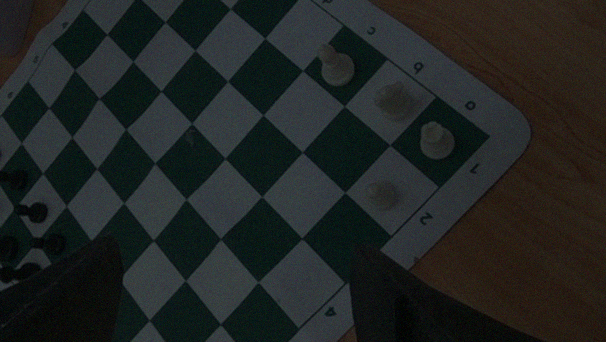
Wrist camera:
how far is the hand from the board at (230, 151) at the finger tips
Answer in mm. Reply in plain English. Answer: 209 mm in a straight line.
